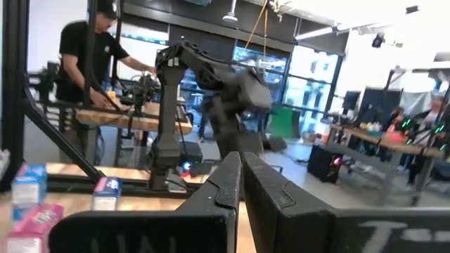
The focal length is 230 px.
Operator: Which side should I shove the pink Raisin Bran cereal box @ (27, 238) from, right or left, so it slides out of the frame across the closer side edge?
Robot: right
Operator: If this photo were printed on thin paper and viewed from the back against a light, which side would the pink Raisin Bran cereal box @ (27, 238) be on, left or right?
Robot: right
